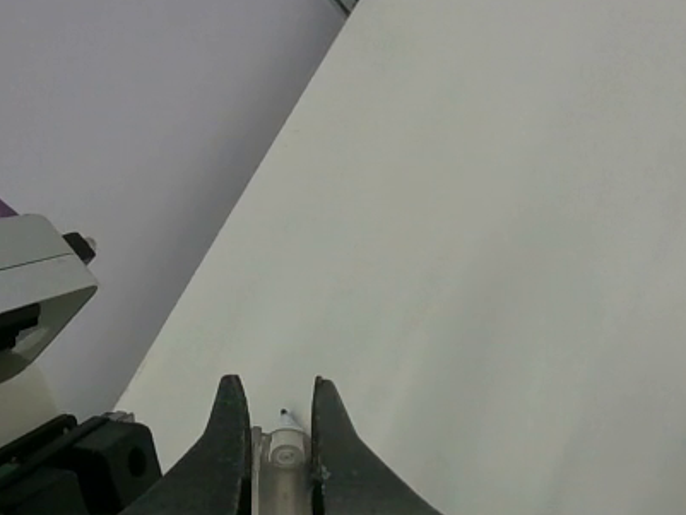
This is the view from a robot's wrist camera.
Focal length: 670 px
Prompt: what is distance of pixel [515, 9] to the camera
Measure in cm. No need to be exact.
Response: Roughly 60cm from the viewpoint.

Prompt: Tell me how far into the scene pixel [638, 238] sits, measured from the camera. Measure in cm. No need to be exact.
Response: Estimated at 39cm.

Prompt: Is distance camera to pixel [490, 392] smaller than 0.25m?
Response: no

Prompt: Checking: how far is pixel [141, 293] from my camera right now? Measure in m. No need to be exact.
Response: 0.72m, roughly.

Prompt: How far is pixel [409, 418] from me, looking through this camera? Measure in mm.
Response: It's roughly 413mm from the lens.

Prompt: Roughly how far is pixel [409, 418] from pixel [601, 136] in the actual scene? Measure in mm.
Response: Around 221mm, point to point.

